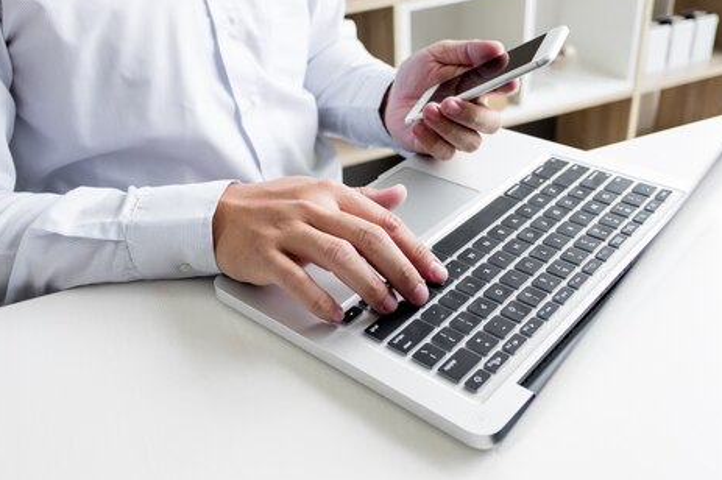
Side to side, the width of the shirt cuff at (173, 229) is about 7.1 cm.
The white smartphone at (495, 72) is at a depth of 77.9 cm.
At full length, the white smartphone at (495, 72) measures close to 14.0 cm.
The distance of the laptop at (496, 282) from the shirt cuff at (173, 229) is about 22.1 cm.
